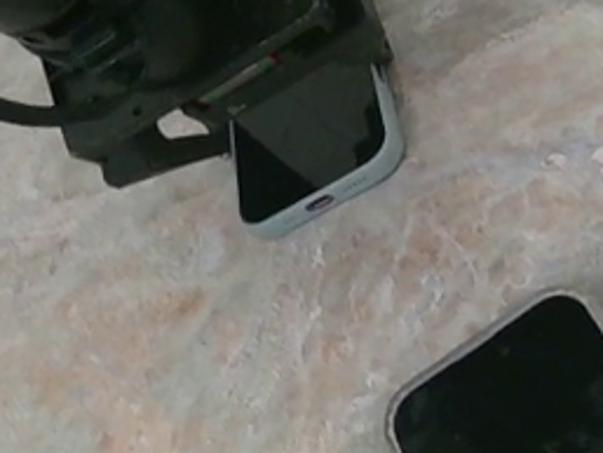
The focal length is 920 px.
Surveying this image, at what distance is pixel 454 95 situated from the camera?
350 millimetres

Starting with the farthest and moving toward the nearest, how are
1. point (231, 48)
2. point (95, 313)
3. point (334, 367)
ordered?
1. point (95, 313)
2. point (334, 367)
3. point (231, 48)

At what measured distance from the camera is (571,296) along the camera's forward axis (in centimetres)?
26.2

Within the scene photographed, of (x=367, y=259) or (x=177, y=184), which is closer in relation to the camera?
(x=367, y=259)

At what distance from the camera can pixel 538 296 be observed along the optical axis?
269 mm

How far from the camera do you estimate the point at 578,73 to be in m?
0.319

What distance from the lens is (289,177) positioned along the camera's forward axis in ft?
1.191

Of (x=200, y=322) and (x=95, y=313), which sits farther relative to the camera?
(x=95, y=313)

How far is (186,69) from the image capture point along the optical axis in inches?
11.48

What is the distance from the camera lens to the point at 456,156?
1.092ft

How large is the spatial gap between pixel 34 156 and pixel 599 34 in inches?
12.42

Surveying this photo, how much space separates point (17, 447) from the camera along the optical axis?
0.396 m

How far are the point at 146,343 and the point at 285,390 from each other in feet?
0.262

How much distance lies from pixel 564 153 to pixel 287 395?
127mm

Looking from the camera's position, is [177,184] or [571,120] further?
[177,184]

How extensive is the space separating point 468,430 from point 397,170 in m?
0.119

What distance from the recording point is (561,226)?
0.952 feet

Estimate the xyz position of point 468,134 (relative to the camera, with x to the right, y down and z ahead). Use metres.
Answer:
(0.062, -0.034, 0.335)

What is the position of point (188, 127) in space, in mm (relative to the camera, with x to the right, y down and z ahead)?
(-45, -40, 387)

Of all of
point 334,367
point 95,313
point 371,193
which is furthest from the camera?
point 95,313

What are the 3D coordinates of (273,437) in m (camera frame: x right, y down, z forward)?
(-0.009, 0.072, 0.317)

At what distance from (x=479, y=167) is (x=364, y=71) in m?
0.067

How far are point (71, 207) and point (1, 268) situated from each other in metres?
0.048
